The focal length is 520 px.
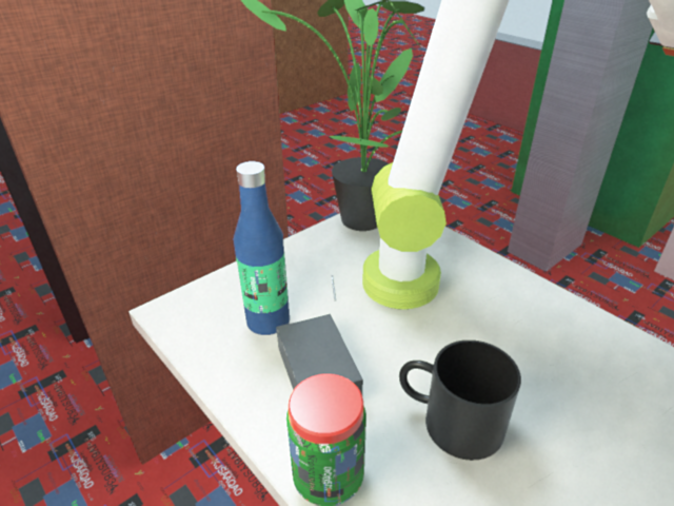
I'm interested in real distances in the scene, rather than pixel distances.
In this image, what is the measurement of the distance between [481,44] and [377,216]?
0.766ft

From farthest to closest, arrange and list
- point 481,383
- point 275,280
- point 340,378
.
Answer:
point 275,280, point 481,383, point 340,378

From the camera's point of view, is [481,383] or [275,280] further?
[275,280]

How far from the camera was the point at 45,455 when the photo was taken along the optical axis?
1436 mm

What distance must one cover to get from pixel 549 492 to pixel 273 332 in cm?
37.3

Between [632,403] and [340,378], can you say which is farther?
[632,403]

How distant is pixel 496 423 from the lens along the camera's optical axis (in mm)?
509

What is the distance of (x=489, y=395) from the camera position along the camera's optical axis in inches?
23.23

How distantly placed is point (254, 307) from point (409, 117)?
0.30 meters

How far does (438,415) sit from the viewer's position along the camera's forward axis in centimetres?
53.3

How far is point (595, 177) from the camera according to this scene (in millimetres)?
1956

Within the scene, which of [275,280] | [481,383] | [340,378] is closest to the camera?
[340,378]

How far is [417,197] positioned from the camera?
63.3cm

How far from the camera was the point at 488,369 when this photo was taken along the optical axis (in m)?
0.57

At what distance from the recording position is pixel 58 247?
39.06 inches

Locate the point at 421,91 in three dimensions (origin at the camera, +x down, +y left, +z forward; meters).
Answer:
(-0.184, -0.097, 0.590)

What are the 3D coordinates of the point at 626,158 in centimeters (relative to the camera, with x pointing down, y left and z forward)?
(-38.5, -118.0, 207.8)

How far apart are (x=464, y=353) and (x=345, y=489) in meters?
0.19

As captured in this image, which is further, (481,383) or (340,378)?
(481,383)

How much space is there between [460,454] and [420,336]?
0.591 feet

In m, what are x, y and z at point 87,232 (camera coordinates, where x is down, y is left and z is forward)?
(-0.039, 0.478, 1.017)

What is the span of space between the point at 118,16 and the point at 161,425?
0.99 metres

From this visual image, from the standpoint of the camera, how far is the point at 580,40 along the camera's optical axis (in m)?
1.61
